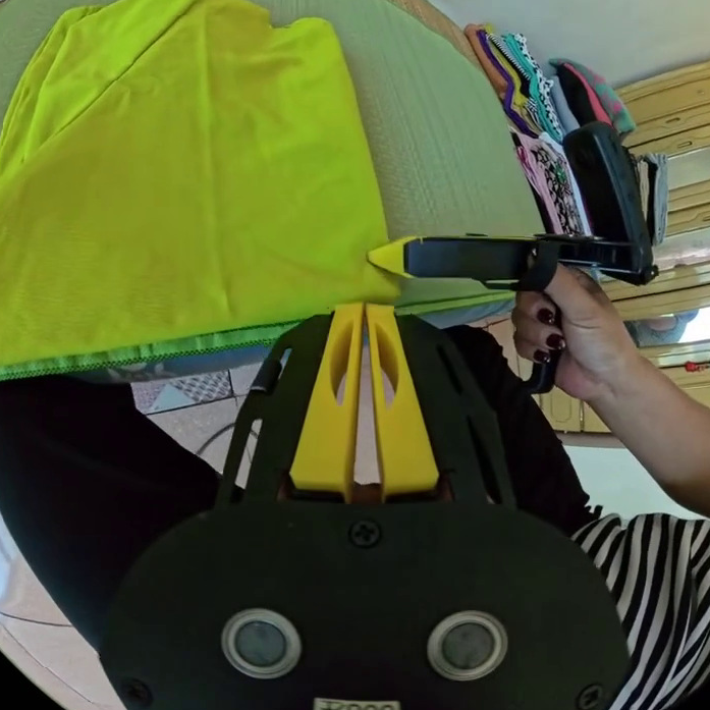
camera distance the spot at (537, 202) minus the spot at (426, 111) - 332mm
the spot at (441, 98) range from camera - 456mm
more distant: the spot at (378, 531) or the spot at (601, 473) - the spot at (601, 473)
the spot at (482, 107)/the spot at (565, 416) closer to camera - the spot at (482, 107)
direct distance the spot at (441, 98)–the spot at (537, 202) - 513mm
